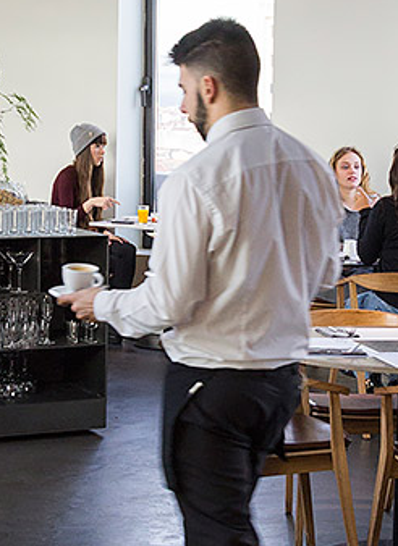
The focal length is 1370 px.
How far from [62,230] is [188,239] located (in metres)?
3.59

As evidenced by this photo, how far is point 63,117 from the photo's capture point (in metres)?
10.0

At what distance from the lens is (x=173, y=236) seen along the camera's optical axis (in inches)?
127

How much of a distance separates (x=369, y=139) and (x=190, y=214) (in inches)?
228

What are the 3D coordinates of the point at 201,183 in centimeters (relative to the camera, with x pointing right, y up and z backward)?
(1, 21, -320)

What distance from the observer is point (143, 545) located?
5.12m

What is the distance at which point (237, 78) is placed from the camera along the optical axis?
133 inches

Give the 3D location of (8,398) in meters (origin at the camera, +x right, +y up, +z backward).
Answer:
(-0.95, -0.62, -6.79)

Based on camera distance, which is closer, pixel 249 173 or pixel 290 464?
pixel 249 173

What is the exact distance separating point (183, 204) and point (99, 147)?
6.14 metres

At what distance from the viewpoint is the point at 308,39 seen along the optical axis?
9.13 m

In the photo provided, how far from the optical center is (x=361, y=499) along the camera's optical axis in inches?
230

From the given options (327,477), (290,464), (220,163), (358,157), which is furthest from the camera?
(358,157)

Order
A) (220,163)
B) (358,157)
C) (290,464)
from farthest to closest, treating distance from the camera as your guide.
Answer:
1. (358,157)
2. (290,464)
3. (220,163)

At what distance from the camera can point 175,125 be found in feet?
33.8

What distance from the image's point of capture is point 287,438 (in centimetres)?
466

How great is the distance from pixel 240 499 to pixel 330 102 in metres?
6.04

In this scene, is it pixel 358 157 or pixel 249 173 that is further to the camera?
pixel 358 157

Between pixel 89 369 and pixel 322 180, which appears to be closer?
pixel 322 180

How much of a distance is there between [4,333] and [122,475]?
98 cm

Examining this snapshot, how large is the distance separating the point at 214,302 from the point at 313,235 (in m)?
0.32

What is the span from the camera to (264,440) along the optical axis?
3.33m

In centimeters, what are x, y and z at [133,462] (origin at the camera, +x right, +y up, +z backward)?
(-31, -89, -640)
